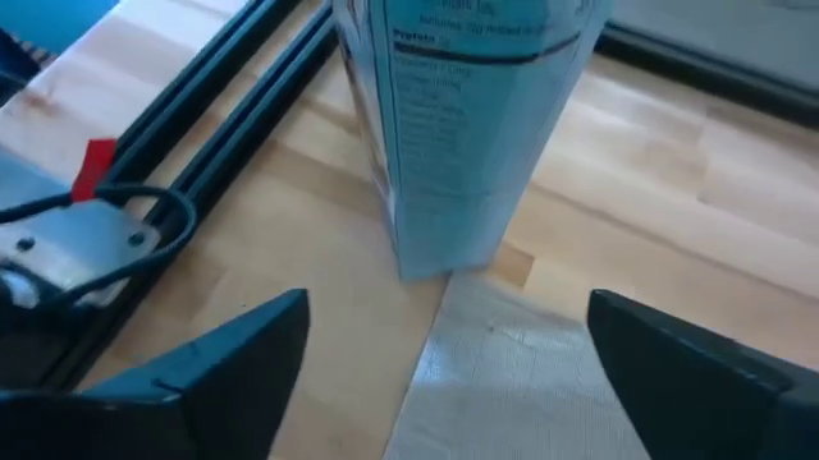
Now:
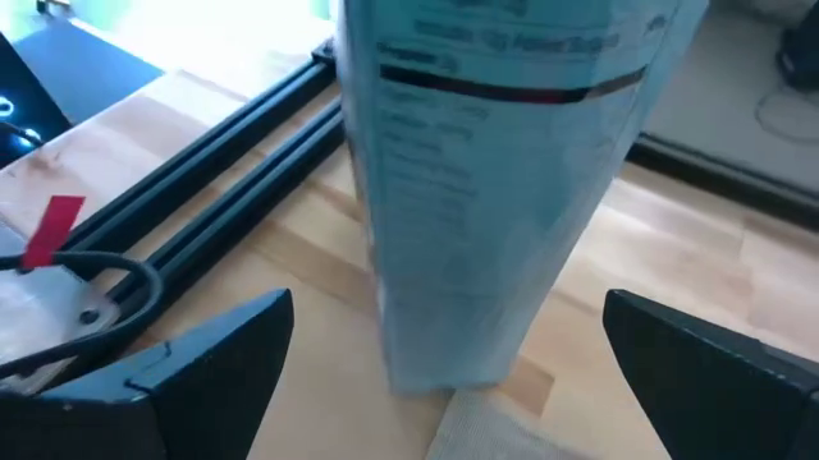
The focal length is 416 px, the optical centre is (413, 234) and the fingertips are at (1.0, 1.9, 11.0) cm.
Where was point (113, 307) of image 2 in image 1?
[153, 230]
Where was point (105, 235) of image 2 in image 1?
[125, 167]
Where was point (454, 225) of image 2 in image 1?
[450, 148]
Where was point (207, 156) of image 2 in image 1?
[201, 82]
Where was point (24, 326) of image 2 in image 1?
[83, 252]
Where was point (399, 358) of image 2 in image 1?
[408, 254]
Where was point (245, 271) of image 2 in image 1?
[258, 190]
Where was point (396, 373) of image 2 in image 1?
[404, 265]
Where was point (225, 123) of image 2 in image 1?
[211, 46]
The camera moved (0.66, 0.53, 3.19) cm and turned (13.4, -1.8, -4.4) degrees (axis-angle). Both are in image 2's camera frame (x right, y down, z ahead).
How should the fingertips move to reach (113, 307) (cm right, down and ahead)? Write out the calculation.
Same point in image 1: (153, 230)
Lens distortion: small
Corrected for the turn = (153, 230) rotated by (-13.4, 1.8, 4.4) degrees = (163, 308)
Parallax in x = 163 - 113 = 50 px
Pixels from centre = 163 - 413 = -250 px
Depth = (focal length × move right - pixels from centre × move ahead) / parallax = (416 × 0.66 - (-250) × 3.19) / 50 = (274.56 - (-797.5)) / 50 = 1072.06 / 50 = 21.4 cm
Right of the camera ≈ -15.6 cm
Down from the camera ≈ 3.8 cm
Offset = (right, down, depth) - fingertips = (-15.6, 3.8, 21.4) - (1.0, 1.9, 11.0) = (-16.6, 1.9, 10.4) cm
Between the fingers? no
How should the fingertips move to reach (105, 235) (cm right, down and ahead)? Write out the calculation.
Same point in image 1: (125, 167)
Lens distortion: small
Corrected for the turn = (125, 167) rotated by (-13.4, 1.8, 4.4) degrees = (150, 245)
Parallax in x = 150 - 105 = 45 px
Pixels from centre = 150 - 413 = -263 px
Depth = (focal length × move right - pixels from centre × move ahead) / parallax = (416 × 0.66 - (-263) × 3.19) / 45 = (274.56 - (-838.97)) / 45 = 1113.53 / 45 = 24.7 cm
Right of the camera ≈ -18.5 cm
Down from the camera ≈ 0.1 cm
Offset = (right, down, depth) - fingertips = (-18.5, 0.1, 24.7) - (1.0, 1.9, 11.0) = (-19.5, -1.8, 13.7) cm
Between the fingers? no
